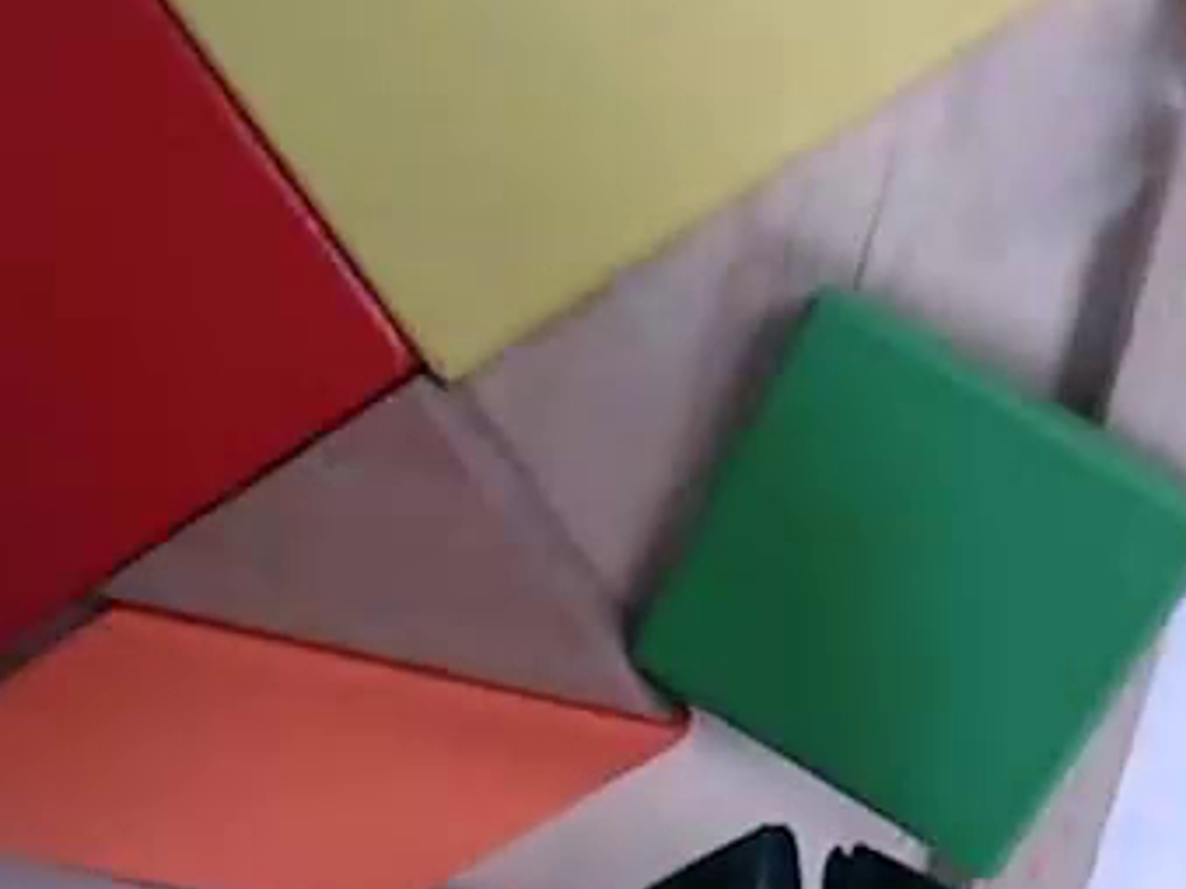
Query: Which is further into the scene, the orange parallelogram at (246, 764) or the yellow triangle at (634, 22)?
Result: orange parallelogram
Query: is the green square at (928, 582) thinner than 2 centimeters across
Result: no
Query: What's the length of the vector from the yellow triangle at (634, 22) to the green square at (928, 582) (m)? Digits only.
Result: 0.050
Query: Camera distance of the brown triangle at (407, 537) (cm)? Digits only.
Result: 13.4
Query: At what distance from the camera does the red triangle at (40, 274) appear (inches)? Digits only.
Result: 5.0
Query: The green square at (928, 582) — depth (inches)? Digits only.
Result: 5.3
